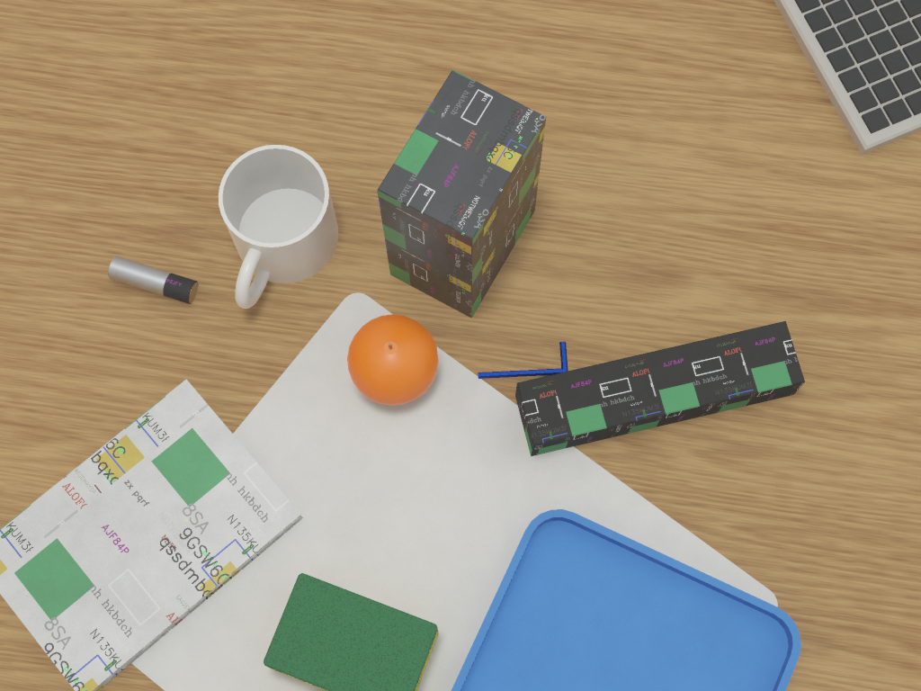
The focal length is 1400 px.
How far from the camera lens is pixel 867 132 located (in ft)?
3.536

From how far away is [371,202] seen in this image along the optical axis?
1.078m

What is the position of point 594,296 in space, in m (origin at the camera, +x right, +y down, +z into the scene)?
(0.101, -0.037, 1.055)

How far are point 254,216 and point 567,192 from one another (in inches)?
9.53

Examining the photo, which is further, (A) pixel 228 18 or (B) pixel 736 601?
(A) pixel 228 18

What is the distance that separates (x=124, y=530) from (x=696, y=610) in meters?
0.408

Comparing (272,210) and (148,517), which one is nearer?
(148,517)

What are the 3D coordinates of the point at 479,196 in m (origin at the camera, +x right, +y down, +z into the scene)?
(0.012, -0.096, 0.901)

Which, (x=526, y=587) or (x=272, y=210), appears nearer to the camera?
(x=526, y=587)

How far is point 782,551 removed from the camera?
99.9cm

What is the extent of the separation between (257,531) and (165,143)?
0.319 metres

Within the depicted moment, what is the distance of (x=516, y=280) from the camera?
41.70 inches

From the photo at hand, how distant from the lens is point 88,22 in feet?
3.687

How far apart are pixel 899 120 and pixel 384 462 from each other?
18.69 inches

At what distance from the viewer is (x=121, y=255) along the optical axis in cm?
106.7

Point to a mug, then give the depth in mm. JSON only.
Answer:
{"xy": [277, 212], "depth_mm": 1072}

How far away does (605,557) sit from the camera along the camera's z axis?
3.266ft

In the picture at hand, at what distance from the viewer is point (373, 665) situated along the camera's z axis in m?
0.938
